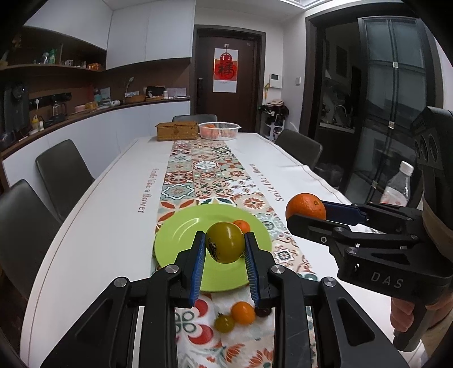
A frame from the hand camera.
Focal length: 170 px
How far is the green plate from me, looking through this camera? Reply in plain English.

The photo places the green plate at a depth of 32.6cm.

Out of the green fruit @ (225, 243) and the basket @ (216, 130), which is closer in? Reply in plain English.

Comparing the green fruit @ (225, 243) with the basket @ (216, 130), the nearer to the camera is the green fruit.

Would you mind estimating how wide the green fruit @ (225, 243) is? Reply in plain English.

Width-wise, the green fruit @ (225, 243) comes in at 2.6cm.

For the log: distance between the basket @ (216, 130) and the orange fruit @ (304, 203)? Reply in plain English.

The 3D distance between the basket @ (216, 130) and the orange fruit @ (304, 203) comes to 91.0cm.

